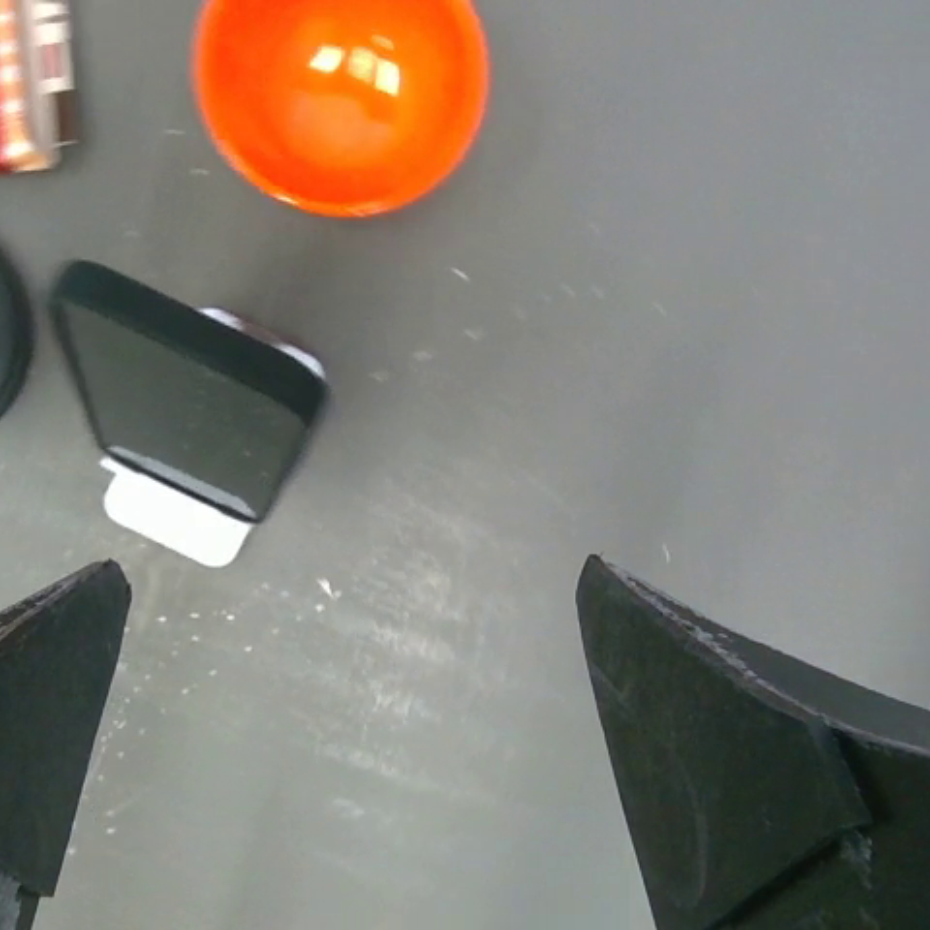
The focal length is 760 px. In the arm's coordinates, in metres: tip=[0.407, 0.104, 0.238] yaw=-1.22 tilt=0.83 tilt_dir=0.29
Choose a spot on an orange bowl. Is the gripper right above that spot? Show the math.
Orange bowl: pixel (343, 105)
Where the gripper would land: (327, 490)
Error right in the picture ≈ 0.006 m
Error up in the picture ≈ 0.169 m
Picture right, in the arm's axes = (cos(yaw), sin(yaw)) = (cos(-1.22), sin(-1.22)) = (0.344, -0.939)
Picture up, in the arm's axes = (-sin(yaw), cos(yaw)) = (0.939, 0.344)
Move = error right × picture right + error up × picture up = 0.006 × (0.344, -0.939) + 0.169 × (0.939, 0.344) = (0.161, 0.053) m
Target = tip + move = (0.407, 0.104) + (0.161, 0.053) = (0.568, 0.157) m
Distance to move = √(0.161² + 0.053²) = 0.169 m
Lined up (within 0.02 m)? 0.169 ≥ 0.02, so no
